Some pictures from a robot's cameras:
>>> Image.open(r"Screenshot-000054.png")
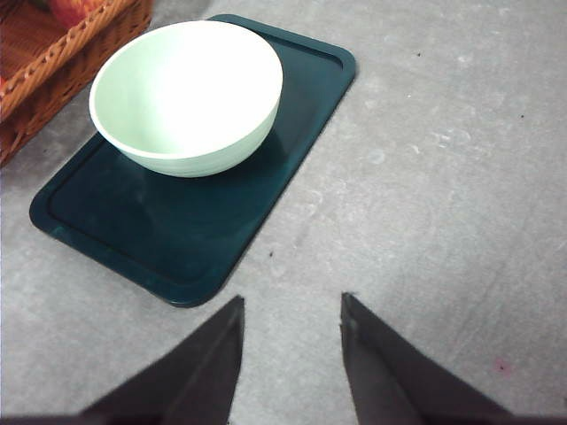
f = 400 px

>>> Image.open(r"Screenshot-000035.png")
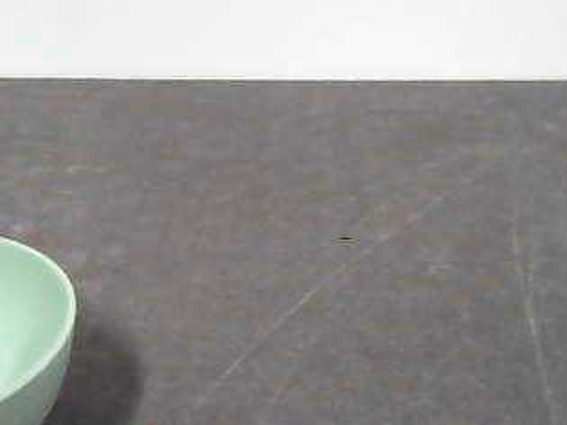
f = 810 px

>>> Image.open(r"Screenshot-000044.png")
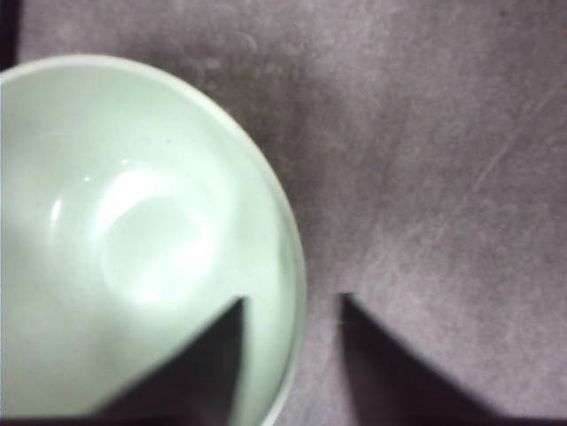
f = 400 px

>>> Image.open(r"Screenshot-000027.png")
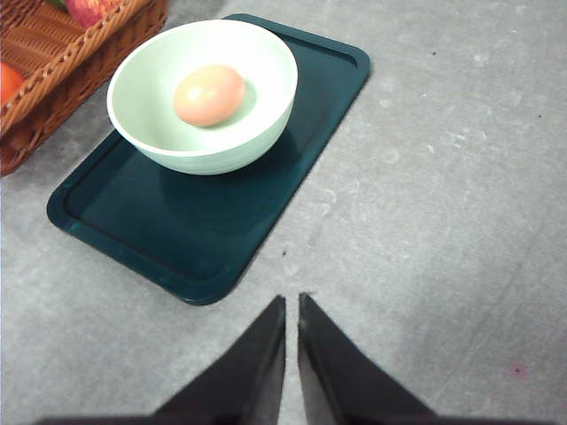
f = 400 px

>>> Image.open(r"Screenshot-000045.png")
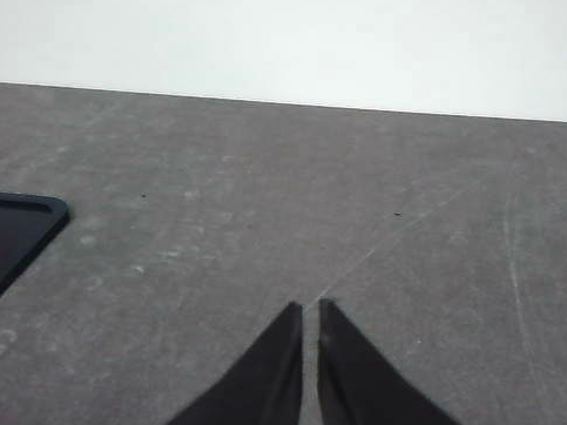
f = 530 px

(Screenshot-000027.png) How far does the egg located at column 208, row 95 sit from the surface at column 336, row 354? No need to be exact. 0.26m
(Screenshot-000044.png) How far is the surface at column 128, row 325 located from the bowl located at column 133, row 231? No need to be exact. 0.04m
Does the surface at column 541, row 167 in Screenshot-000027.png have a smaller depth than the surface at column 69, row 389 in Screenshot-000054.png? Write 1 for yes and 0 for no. 0
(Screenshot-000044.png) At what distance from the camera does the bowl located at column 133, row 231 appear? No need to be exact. 0.17m
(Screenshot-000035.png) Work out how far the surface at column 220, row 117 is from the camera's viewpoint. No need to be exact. 0.64m
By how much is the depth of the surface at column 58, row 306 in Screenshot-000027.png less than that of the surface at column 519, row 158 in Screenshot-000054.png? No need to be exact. 0.04m
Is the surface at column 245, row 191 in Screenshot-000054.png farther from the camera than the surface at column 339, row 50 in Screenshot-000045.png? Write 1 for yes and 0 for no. 0
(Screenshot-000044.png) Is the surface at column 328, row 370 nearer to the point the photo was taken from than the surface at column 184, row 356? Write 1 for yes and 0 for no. 0
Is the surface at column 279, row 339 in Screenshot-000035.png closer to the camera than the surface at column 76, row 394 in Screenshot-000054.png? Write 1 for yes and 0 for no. 0
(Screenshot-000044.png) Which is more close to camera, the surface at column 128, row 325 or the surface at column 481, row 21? The surface at column 481, row 21
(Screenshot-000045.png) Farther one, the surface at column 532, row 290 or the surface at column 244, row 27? The surface at column 244, row 27
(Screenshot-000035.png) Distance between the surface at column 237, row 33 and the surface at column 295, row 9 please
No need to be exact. 0.05m
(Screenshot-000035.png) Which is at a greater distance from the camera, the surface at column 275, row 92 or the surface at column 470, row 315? The surface at column 275, row 92
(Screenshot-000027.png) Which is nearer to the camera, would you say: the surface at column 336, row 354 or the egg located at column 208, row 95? The surface at column 336, row 354
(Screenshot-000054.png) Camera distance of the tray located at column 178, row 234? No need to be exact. 0.29m
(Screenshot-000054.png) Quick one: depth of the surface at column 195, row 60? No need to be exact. 0.32m
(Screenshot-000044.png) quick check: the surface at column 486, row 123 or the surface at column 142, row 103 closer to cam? The surface at column 142, row 103
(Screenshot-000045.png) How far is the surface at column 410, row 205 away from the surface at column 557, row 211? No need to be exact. 0.14m
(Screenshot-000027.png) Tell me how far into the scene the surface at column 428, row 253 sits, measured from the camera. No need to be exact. 0.27m
